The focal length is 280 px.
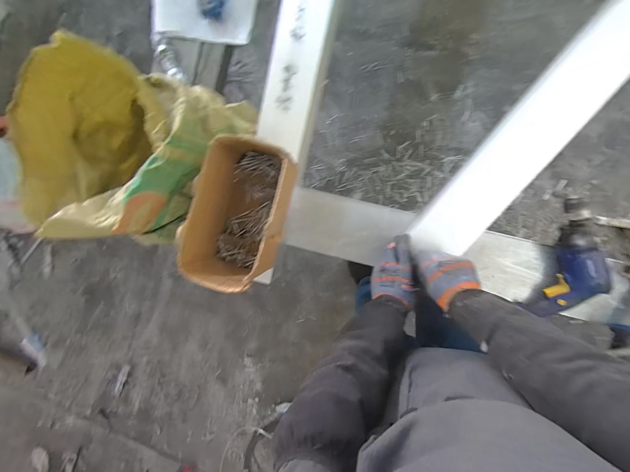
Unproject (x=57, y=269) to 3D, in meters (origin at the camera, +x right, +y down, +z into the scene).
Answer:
(-1.418, 0.183, 1.548)

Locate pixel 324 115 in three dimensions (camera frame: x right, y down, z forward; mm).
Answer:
(44, -560, 1305)

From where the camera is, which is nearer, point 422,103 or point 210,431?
point 422,103

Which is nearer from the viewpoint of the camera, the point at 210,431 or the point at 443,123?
the point at 443,123

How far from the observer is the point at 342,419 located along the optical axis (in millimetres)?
352

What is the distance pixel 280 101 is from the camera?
59.2 centimetres

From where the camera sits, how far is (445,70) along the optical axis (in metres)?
1.210

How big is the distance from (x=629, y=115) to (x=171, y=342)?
2276mm

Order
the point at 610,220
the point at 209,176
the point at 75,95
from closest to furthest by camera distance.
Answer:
the point at 209,176
the point at 75,95
the point at 610,220

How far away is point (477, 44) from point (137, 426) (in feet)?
8.131

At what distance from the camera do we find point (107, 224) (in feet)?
1.695

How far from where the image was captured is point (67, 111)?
60.0 cm

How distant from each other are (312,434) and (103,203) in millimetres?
552

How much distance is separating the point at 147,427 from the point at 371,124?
192.7 centimetres

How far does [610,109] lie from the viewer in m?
1.125

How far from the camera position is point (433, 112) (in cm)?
123.8

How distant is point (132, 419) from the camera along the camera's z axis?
1508 millimetres

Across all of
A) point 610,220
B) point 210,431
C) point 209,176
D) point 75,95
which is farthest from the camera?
point 210,431

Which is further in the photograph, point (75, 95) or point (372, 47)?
point (372, 47)

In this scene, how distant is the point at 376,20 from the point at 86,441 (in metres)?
2.592

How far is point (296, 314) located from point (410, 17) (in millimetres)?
1405

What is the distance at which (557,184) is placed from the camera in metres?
1.182

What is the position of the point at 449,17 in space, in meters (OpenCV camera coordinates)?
(0.559, -0.907, 1.164)
